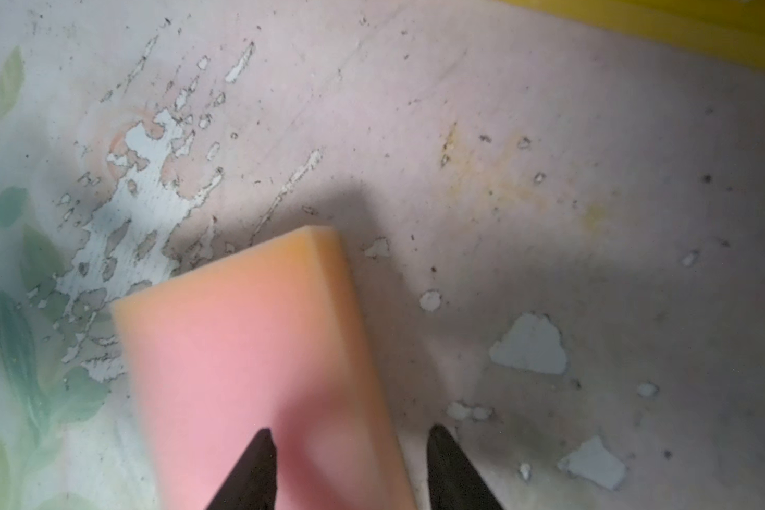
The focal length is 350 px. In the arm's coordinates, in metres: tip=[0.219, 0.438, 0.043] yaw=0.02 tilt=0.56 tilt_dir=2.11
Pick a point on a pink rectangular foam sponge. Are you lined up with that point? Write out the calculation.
Pink rectangular foam sponge: pixel (243, 350)
Going straight down, the gripper lands at: (347, 438)
Gap right in the picture ≈ -0.032 m
Gap up in the picture ≈ 0.021 m
Picture right, in the arm's axes = (cos(yaw), sin(yaw)) = (cos(0.02), sin(0.02)) = (1.000, 0.020)
Picture up, in the arm's axes = (-sin(yaw), cos(yaw)) = (-0.020, 1.000)
Move = gap right * picture right + gap up * picture up = -0.032 * (1.000, 0.020) + 0.021 * (-0.020, 1.000) = (-0.032, 0.020) m
Target = tip + move = (0.219, 0.438) + (-0.032, 0.020) = (0.187, 0.458) m
Distance to move = sqrt((-0.032)^2 + 0.020^2) = 0.038 m
Lined up (within 0.02 m)? 0.038 >= 0.02, so no
